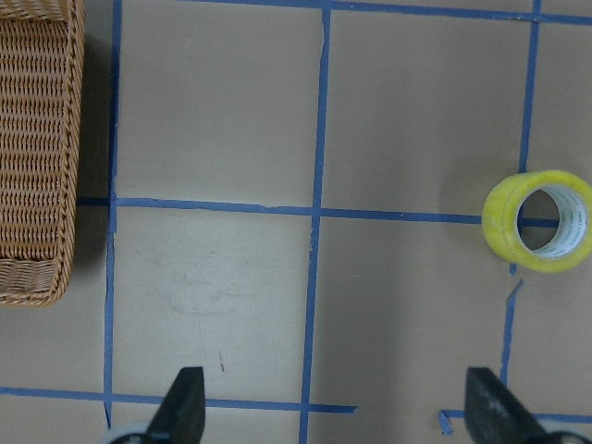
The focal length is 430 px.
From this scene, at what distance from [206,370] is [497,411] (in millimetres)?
448

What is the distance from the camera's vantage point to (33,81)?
19.15 inches

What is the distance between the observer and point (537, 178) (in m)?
0.460

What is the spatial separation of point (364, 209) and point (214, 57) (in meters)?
0.248

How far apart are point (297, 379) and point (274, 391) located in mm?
32

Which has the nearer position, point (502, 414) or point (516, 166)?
point (502, 414)

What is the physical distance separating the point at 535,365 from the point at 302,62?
0.460m

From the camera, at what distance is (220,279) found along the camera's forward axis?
1.677 feet

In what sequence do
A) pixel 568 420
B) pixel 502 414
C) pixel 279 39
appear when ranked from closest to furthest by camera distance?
pixel 502 414, pixel 279 39, pixel 568 420

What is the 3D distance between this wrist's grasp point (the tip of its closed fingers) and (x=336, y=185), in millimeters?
361

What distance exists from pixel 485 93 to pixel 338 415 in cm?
42.3

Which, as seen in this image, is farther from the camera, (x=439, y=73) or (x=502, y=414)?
(x=439, y=73)

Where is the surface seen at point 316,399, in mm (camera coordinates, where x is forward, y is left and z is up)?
(522, -22, -214)

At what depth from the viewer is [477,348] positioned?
0.521 m

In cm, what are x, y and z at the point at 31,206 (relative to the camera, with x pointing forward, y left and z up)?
(49.2, 30.6, 2.0)

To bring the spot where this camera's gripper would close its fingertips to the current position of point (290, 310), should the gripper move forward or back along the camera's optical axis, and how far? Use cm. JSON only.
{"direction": "forward", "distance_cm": 35.4}

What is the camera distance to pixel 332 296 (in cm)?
51.4

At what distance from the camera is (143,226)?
1.659 ft

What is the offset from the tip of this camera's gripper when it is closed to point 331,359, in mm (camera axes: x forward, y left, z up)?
(359, -28, -107)

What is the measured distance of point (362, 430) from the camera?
0.526 metres

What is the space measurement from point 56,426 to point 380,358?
40.3 cm

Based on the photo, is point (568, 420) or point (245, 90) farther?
point (568, 420)

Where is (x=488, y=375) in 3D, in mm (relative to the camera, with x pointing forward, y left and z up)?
(136, -61, -48)

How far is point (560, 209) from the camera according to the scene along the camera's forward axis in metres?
0.511

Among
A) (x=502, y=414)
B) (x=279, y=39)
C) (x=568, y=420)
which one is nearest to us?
(x=502, y=414)

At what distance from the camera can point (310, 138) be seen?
50.1 cm

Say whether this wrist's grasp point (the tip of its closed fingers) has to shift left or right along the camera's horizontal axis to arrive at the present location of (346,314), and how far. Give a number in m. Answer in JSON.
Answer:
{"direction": "right", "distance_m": 0.045}
